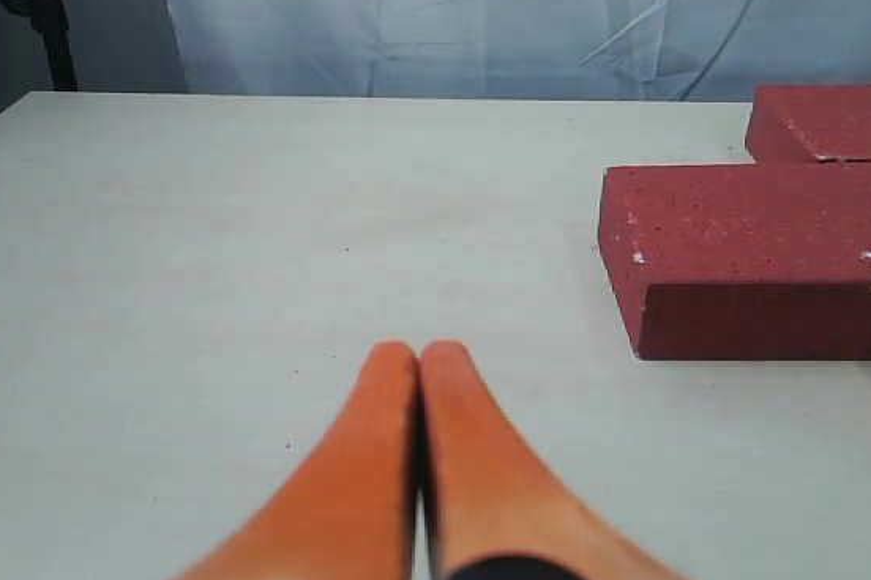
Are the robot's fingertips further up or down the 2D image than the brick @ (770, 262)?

The robot's fingertips are further down in the 2D image.

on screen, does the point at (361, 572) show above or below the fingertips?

The point at (361, 572) appears below the fingertips in the camera image.

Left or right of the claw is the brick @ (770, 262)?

Right, I think.

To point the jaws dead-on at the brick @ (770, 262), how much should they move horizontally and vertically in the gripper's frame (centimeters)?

Go 17.3 cm to the right and 9.1 cm down.

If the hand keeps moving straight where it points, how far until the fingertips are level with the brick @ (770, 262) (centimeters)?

Roughly 24.4 cm ahead of the tips.

